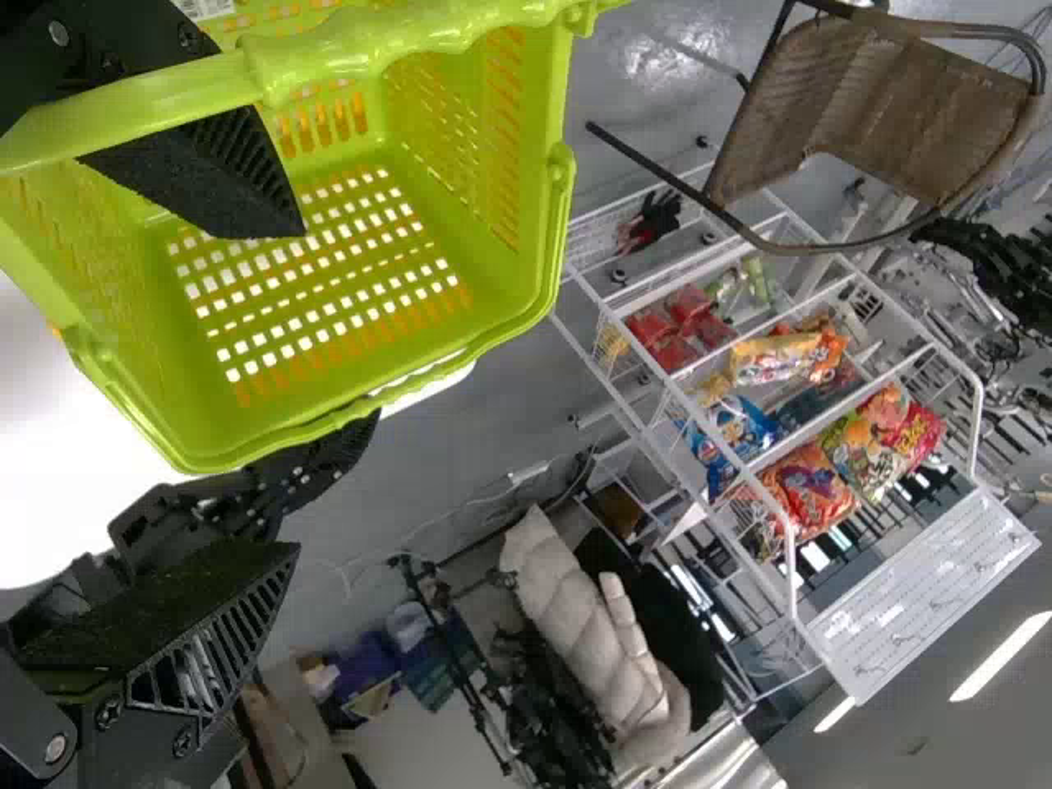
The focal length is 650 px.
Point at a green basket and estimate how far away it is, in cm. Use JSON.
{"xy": [415, 114], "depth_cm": 44.6}
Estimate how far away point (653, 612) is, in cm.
324.1
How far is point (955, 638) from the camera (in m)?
6.527
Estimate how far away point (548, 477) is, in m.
3.619
